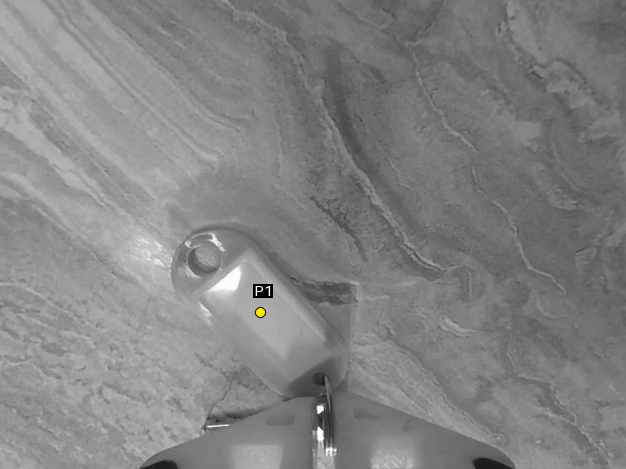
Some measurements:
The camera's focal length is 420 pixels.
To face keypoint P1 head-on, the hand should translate 0.6 inches to the left and 0.7 inches up.
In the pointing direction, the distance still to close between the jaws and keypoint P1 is 0.5 inches.
